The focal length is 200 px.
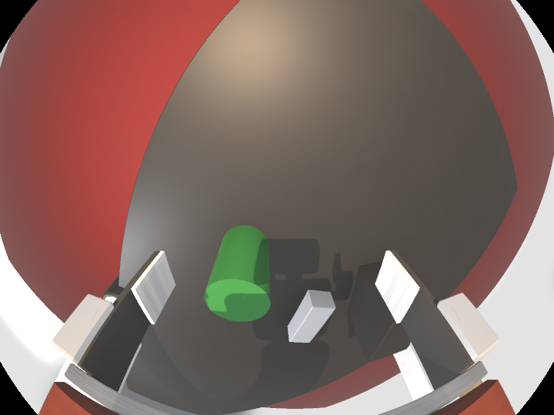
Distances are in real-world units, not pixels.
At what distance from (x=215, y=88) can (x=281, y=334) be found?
0.33 meters

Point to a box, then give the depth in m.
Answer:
[374, 317], 0.169 m

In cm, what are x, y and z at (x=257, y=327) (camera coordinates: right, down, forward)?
(-2.9, 17.9, 25.5)

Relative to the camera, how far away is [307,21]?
0.12m

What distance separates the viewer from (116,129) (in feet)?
2.59

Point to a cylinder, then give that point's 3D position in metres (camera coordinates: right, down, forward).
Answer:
(240,276), at (-0.024, 0.045, 0.122)

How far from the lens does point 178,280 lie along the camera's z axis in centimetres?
21.4

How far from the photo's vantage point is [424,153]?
0.552ft

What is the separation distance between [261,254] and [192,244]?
86mm

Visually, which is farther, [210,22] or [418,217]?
[210,22]

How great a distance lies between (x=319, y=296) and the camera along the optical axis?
0.716ft

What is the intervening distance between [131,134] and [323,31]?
3.620 feet

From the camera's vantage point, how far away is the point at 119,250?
108.3 centimetres

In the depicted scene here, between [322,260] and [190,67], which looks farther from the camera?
[322,260]

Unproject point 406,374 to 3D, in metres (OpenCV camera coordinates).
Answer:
(0.916, 1.182, 0.813)

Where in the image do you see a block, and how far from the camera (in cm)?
[311, 316], 20.6 cm

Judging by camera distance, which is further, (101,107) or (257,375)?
(101,107)

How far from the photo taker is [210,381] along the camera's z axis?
0.37m

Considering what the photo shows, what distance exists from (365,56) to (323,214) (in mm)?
161

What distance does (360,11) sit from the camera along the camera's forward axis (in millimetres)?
111
